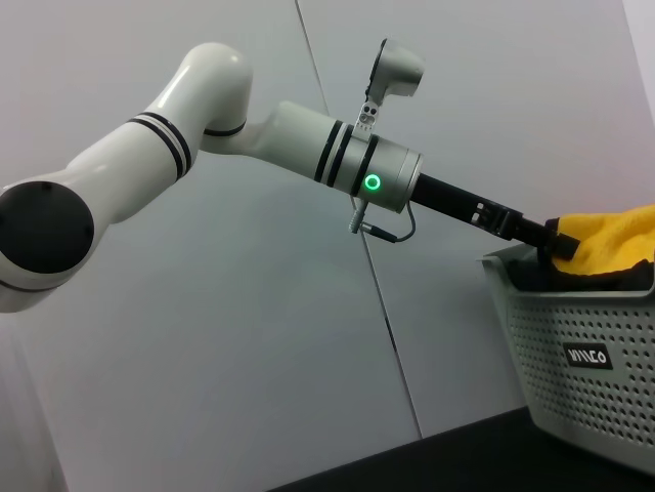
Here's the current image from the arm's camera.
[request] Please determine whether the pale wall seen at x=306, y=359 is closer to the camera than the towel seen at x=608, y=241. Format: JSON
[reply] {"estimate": false}
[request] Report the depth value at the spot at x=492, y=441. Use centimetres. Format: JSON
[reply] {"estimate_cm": 67.2}
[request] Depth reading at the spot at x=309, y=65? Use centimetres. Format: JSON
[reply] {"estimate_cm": 68.5}
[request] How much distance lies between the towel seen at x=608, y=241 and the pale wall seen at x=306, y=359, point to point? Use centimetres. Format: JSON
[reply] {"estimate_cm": 32.5}
